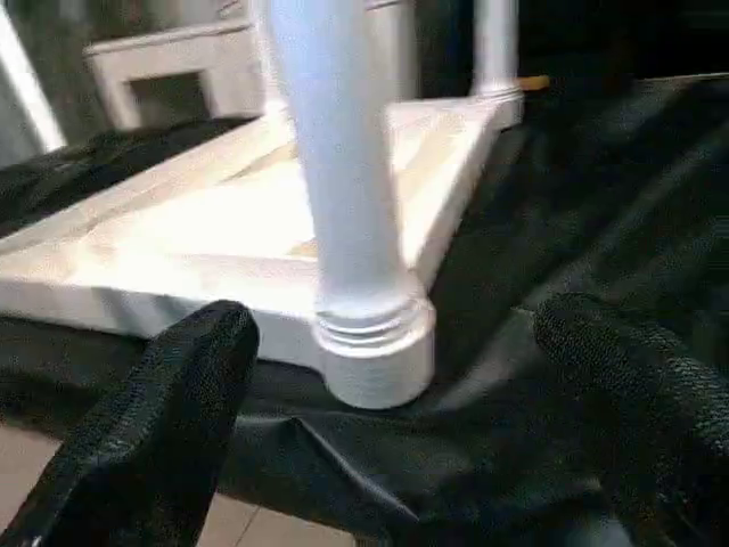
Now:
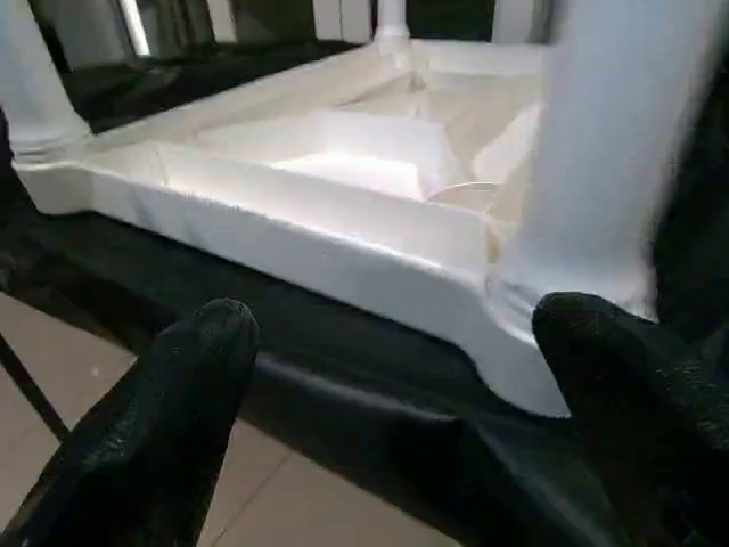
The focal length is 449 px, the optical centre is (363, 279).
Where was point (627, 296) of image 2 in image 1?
[395, 306]
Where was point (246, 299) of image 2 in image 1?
hidden
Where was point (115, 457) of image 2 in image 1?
on the gripper
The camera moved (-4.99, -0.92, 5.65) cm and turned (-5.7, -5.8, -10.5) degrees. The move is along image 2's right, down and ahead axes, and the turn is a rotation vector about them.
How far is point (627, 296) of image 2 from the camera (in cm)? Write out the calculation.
Match in image 1: (395, 306)
Lens distortion: small
Without the rotation = (395, 306) rotated by (5.7, 5.8, 10.5) degrees = (439, 271)
Parallax in x = 439 − 627 = -188 px
Pixels from centre = 439 − 363 = 76 px
Depth = (focal length × move right − pixels from centre × move ahead) / parallax = (449 × (-4.99) − 76 × 5.65) / (-188) = (-2240.51 − 429.4) / (-188) = -2669.91 / (-188) = 14.2 cm
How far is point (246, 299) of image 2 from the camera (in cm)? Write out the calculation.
Match in image 1: hidden, so can't triangulate
Depth ≈ 23.4 cm
